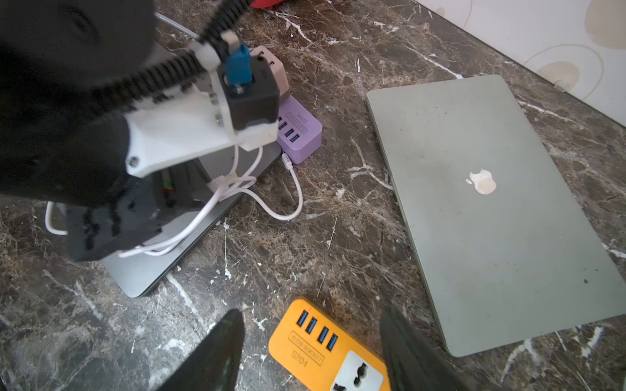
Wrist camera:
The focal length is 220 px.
Q1. How far is the orange power strip seen at x=318, y=352 beyond where the jaws currently end, along the gripper axis, in inches? Roughly is fine. Number only.
A1. 2

Q2. How far is the grey laptop seen at x=520, y=274 beyond where the jaws currently end, along the gripper axis, in inches? Roughly is fine. Number only.
A2. 4

Q3. how far left-right is the grey laptop seen at x=520, y=274 relative to the hand
Give it in inches. Roughly is fine. Number only. Positive means left.
A3. -9

Q4. Give me the in-plane correction for aiming the gripper at the orange power strip seen at x=318, y=352. Give it in inches. Roughly is fine. Number only. Use signs: + is left and up.
A4. (0, -4)

